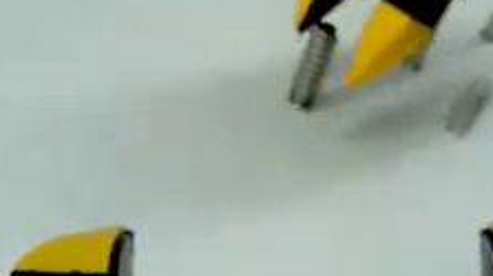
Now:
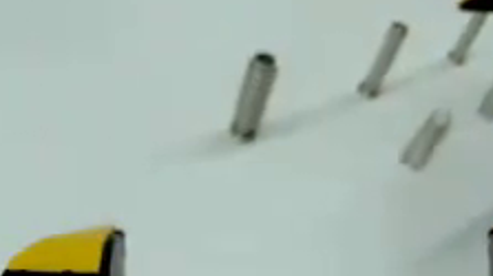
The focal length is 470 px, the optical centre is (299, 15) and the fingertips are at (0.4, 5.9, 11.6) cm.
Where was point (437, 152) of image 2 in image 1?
[476, 123]
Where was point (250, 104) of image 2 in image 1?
[307, 77]
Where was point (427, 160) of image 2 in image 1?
[468, 130]
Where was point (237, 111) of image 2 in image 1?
[293, 84]
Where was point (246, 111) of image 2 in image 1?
[303, 84]
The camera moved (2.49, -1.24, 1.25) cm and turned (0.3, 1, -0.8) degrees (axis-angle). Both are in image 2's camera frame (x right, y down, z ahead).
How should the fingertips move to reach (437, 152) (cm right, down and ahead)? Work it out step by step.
In image 1: (476, 123)
Lens distortion: too large to triangulate
Estimated depth ≈ 28.9 cm
Right of the camera ≈ 9.0 cm
Down from the camera ≈ 9.0 cm
Offset = (right, down, depth) - fingertips = (9.0, 9.0, 28.9) - (0.4, 5.9, 11.6) = (8.6, 3.1, 17.3) cm
Between the fingers? no
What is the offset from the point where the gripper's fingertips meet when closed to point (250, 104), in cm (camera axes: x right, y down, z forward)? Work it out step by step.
In image 1: (307, 77)
Lens distortion: small
Without the rotation = (307, 77) rotated by (-0.3, -1, 0.8) degrees = (298, 80)
Shift in x = 298 - 250 = 48 px
Pixels from centre = 298 - 299 = -1 px
Depth = (focal length · move right - pixels from centre · move ahead) / shift = (470 · 2.49 - (-1) · 1.25) / 48 = (1170.3 - (-1.25)) / 48 = 1171.55 / 48 = 24.4 cm
Right of the camera = (x - centre x) · depth / focal length = (250 - 299) · 24.4 / 470 = -2.5 cm
Down from the camera = (y - centre y) · depth / focal length = (104 - 15) · 24.4 / 470 = 4.6 cm
Offset = (right, down, depth) - fingertips = (-2.5, 4.6, 24.4) - (0.4, 5.9, 11.6) = (-2.9, -1.3, 12.8) cm
Between the fingers? no
